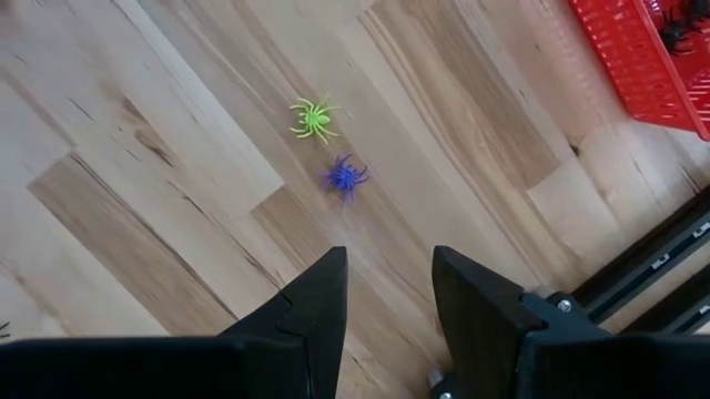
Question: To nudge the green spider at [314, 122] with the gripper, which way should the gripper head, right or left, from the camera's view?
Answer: Left

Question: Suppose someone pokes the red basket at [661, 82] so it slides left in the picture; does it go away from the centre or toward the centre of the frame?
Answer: Toward the centre

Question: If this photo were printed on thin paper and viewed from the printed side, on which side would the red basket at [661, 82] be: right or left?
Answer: Right

